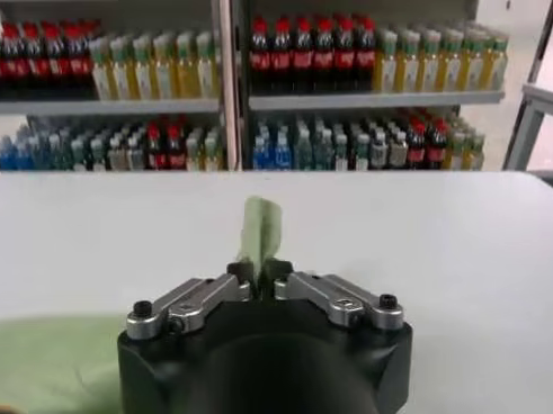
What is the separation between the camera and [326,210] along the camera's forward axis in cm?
44.4

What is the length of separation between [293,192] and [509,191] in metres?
0.282

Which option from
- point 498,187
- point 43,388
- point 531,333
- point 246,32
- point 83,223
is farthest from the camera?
point 246,32

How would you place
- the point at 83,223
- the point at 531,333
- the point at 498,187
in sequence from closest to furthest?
the point at 531,333 < the point at 83,223 < the point at 498,187

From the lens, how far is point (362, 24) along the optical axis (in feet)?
4.213

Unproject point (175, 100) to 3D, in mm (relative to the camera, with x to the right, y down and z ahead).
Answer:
(-350, -366, 1279)

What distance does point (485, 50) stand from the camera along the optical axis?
125.5 cm

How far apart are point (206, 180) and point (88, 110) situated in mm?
1003

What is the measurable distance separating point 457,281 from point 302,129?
43.98 inches

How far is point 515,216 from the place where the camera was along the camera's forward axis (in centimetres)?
43.5

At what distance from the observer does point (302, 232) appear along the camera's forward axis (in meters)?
0.402

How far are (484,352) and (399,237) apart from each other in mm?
148

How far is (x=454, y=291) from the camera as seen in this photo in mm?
320

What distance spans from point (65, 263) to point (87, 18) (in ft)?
4.833

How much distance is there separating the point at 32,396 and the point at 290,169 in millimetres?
1213

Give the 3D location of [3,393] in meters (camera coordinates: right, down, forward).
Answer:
(-0.173, 0.118, 0.229)

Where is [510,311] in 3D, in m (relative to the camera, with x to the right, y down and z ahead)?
(0.187, 0.083, 0.300)

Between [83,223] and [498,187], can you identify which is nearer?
[83,223]

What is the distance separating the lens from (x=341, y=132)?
141.2 cm

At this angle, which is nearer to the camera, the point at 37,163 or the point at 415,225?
the point at 415,225

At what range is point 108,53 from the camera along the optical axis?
1283 millimetres

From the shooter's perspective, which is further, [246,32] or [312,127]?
[312,127]

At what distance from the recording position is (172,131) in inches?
54.20
